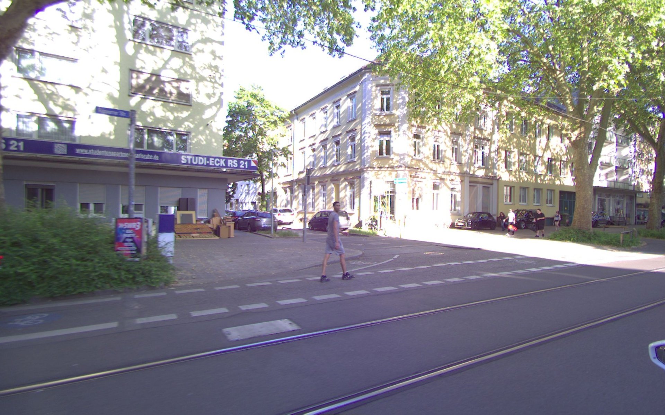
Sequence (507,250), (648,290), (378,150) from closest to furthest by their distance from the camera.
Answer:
(648,290), (507,250), (378,150)

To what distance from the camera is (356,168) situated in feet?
93.1

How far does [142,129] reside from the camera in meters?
18.2

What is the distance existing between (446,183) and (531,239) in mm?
11333

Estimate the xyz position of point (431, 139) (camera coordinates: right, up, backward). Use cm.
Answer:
(836, 585, -2954)

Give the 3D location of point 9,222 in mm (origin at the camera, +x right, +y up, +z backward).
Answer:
(-6459, -240, -6758)

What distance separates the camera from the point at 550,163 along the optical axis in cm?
3918

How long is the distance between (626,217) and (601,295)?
58307 mm

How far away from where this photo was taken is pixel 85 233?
7.26 m

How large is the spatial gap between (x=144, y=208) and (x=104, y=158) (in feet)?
10.3

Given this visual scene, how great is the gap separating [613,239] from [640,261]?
341 inches

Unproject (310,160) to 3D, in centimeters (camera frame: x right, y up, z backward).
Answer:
(-267, 514, -3670)

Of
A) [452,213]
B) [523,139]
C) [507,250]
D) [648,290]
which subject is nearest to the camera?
[648,290]

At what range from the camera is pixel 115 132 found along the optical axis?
1737cm

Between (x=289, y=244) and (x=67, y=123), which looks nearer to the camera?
(x=289, y=244)

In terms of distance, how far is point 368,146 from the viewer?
27.9 metres

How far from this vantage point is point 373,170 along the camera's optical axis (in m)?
27.8

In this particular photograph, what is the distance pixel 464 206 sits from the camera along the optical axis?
102 ft

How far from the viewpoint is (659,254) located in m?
13.5

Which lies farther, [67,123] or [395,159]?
[395,159]

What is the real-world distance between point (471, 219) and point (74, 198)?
26.4m

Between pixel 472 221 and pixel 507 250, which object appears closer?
pixel 507 250

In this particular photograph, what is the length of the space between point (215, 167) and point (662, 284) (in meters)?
17.9
